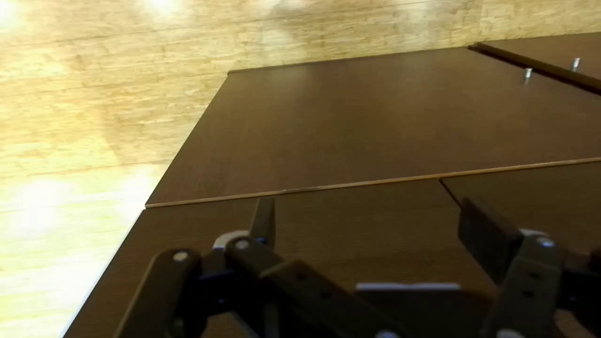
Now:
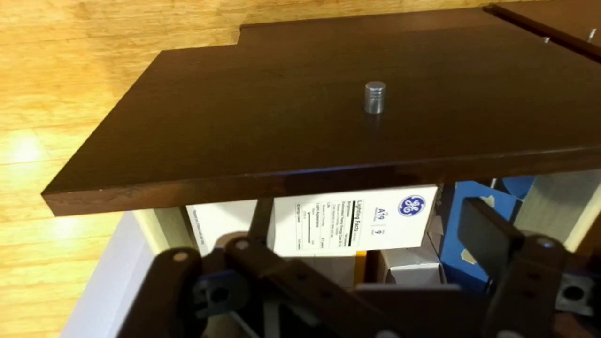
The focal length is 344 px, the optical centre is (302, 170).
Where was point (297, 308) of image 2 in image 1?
on the gripper
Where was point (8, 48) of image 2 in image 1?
[8, 99]
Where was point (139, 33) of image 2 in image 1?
[131, 81]
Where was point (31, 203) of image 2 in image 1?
[24, 252]
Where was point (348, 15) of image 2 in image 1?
[333, 58]
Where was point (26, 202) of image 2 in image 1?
[20, 250]
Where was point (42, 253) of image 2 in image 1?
[33, 305]
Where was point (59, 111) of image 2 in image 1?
[54, 158]
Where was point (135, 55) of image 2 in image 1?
[128, 102]
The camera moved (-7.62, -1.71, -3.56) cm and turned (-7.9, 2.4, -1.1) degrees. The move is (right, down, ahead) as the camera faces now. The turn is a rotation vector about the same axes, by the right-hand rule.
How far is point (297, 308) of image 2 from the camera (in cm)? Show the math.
Match in image 1: it moves with the camera, so can't triangulate
Depth by eye ≈ 8.4 cm
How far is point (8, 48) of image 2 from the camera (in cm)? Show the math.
Match in image 1: (8, 99)
Lens distortion: small
Without the rotation = (8, 99) rotated by (7.9, -2.4, 1.1) degrees = (-29, 38)
Shift in x = -29 - 8 = -37 px
Pixels from centre = -29 - 302 = -331 px
Depth = (focal length * move right - pixels from centre * move ahead) / shift = (344 * (-7.62) - (-331) * (-3.56)) / (-37) = (-2621.28 - 1178.36) / (-37) = -3799.64 / (-37) = 102.7 cm
